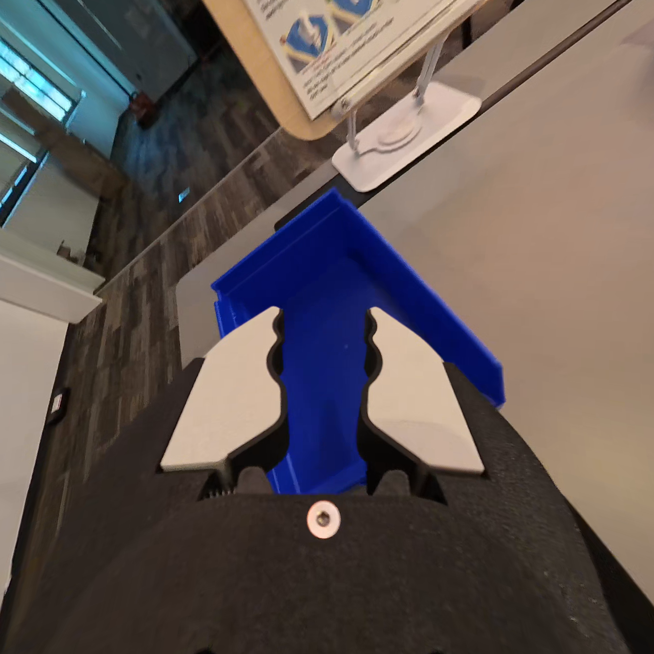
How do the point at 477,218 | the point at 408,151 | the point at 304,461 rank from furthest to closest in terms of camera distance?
the point at 408,151
the point at 477,218
the point at 304,461

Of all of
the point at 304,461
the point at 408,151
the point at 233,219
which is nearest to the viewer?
the point at 304,461

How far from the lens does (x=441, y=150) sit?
1.400ft

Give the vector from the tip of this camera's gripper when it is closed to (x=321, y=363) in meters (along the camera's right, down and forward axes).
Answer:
(-0.007, 0.056, 0.222)

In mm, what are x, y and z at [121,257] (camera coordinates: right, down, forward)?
(-2246, -760, 2993)

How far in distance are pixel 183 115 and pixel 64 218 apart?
2265 mm

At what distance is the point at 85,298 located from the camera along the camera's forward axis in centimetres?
263.3

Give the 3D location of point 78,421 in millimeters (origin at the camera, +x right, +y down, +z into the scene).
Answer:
(-1806, 687, 1994)

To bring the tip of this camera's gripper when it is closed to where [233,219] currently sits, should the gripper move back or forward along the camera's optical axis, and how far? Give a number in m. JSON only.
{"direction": "forward", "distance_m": 2.003}

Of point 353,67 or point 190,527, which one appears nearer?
point 190,527

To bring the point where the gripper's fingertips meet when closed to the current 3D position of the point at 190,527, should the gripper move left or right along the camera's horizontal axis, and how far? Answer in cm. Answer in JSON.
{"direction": "left", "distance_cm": 2.3}

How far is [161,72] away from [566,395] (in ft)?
23.46

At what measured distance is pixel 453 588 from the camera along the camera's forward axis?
4.2 cm

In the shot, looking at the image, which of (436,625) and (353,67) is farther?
(353,67)

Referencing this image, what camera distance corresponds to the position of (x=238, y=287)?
39.1 cm

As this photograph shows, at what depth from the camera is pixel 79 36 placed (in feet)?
15.63

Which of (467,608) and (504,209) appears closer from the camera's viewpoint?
(467,608)

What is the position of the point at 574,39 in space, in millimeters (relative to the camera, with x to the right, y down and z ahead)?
(360, -419, 400)

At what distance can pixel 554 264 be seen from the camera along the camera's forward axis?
0.944ft

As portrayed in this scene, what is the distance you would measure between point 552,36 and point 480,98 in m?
0.13

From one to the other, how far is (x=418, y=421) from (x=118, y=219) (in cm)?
471.2

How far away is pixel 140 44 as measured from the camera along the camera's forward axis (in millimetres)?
4461

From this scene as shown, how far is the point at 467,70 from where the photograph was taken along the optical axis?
18.71 inches

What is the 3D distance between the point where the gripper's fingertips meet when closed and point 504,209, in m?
0.32

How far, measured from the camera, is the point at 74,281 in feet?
9.02

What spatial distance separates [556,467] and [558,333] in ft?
0.39

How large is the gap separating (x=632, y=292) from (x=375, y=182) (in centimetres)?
35.7
